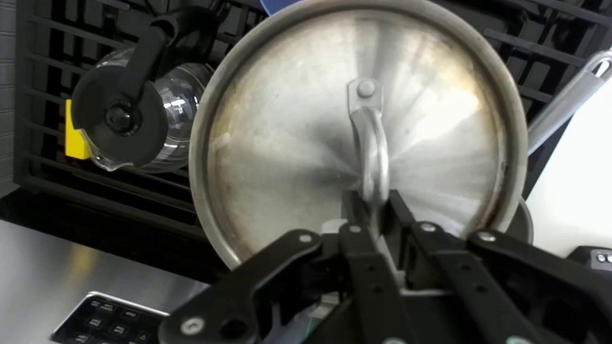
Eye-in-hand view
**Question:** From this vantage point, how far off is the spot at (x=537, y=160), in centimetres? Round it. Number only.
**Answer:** 47

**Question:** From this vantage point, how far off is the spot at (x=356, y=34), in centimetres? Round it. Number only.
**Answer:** 19

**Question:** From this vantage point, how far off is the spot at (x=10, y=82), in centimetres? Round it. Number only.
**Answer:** 52

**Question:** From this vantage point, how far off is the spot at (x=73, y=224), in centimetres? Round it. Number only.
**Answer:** 54

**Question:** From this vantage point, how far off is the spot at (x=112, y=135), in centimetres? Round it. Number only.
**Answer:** 36

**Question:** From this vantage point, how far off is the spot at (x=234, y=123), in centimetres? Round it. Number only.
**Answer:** 20

